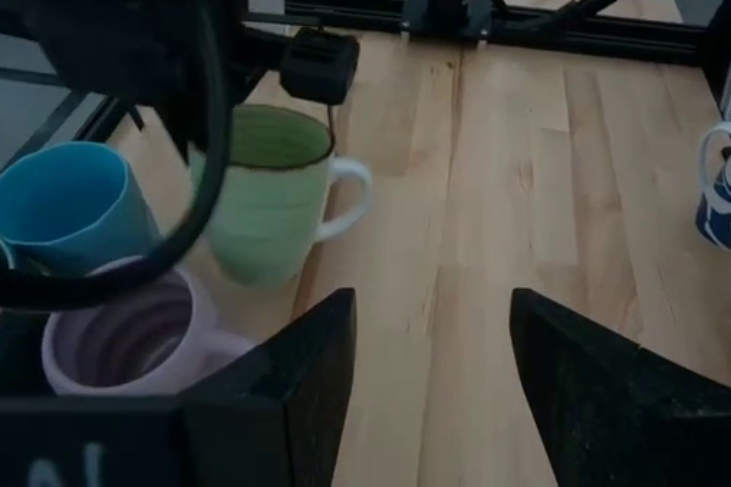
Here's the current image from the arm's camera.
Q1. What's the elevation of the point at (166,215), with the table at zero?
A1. 4.6 centimeters

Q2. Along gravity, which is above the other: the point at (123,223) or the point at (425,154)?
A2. the point at (123,223)

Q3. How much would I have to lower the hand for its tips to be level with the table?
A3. 28.0 centimeters

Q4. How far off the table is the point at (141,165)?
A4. 4.4 centimeters

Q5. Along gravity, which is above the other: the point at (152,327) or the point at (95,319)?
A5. the point at (95,319)

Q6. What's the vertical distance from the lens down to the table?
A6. 38.0 centimeters

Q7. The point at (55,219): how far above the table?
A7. 10.4 centimeters

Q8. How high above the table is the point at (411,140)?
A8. 0.0 centimeters

